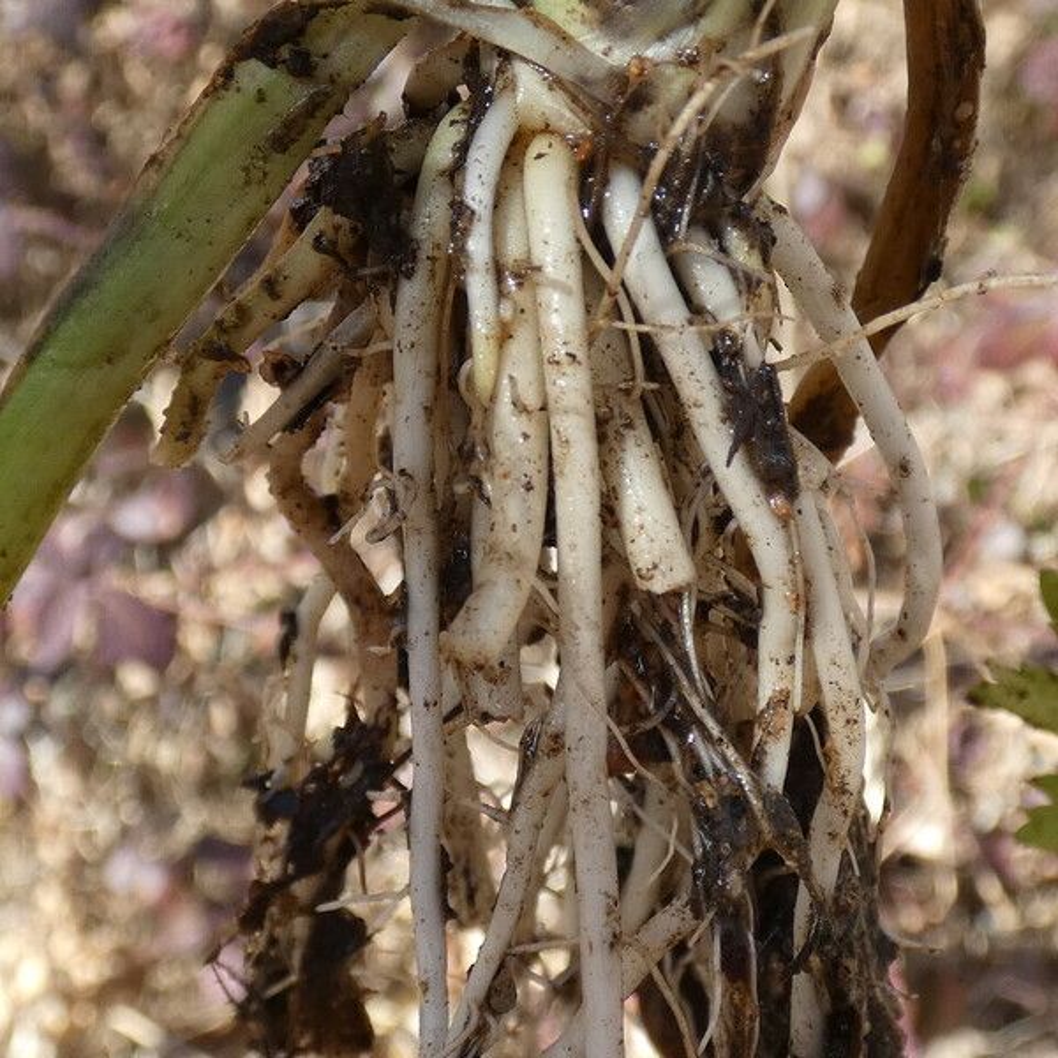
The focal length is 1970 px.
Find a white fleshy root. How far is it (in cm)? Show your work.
Location: (422, 565)
Edges: (429, 1051), (450, 113)
Size in the image = √((450 - 429)² + (1051 - 113)²) = 938 px
Physical size ≈ 10.0 cm
Distance = focal length × physical size / size in the image = 1970 × 10.0 / 938 = 21.0 cm
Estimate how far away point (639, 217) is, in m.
0.194
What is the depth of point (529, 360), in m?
0.201
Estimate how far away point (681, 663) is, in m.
0.207
